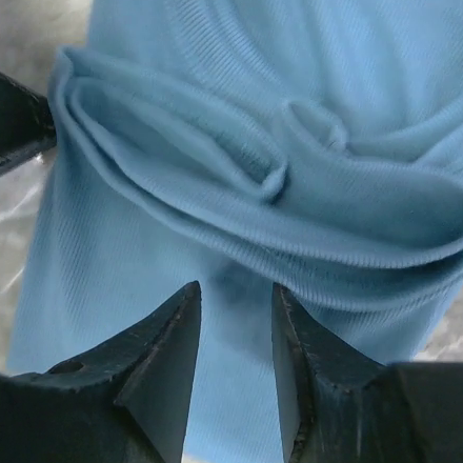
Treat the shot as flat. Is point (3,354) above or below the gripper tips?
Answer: Below.
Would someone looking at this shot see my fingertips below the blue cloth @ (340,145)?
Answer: Yes.
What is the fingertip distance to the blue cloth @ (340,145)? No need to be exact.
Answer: About 0.07 m.
